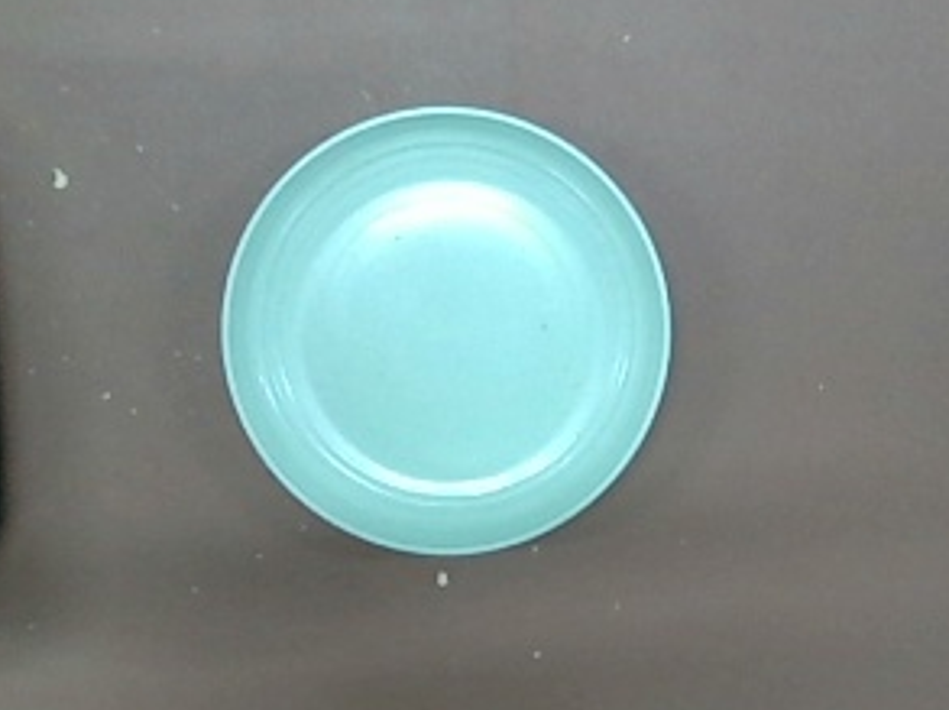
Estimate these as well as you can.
Would a 400 millimeters slot accommodate the pale green plate widthwise? -> Yes
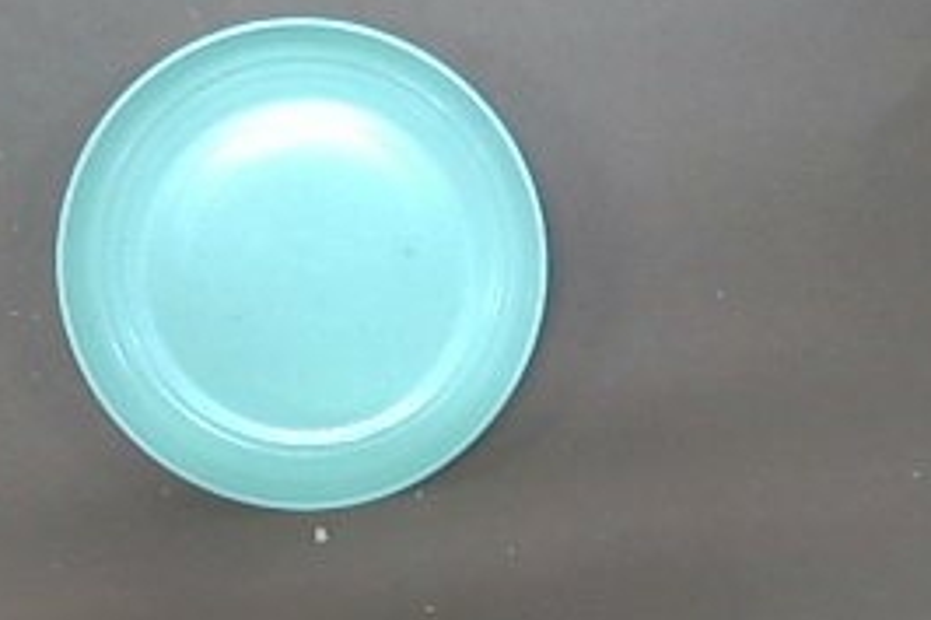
Would a 90 millimeters slot accommodate the plate at 302,232 widthwise? -> No
